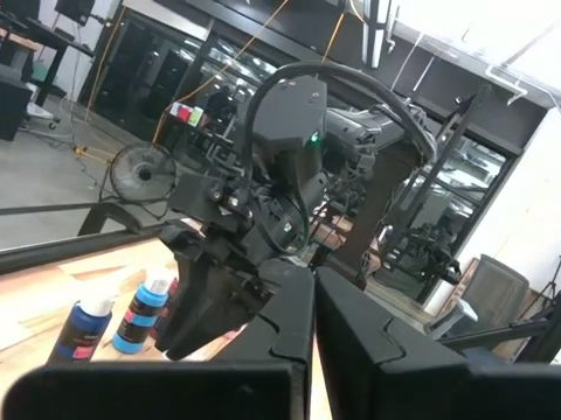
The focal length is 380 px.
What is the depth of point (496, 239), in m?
3.46
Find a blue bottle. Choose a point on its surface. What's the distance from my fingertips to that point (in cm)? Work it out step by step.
Where the fingertips would meet: at (320, 279), depth ≈ 11.0 cm
Blue bottle: at (151, 295), depth ≈ 40.9 cm
Forward = object depth − fingertip depth = 40.9 − 11.0 = 29.9 cm
Right of the fingertips ≈ -15.5 cm
Down from the fingertips ≈ 7.0 cm
Total distance = √(forward² + right² + down²) = √(29.9² + (-15.5)² + 7.0²) = 34.4 cm
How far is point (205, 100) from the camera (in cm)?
397.4
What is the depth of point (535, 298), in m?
3.35
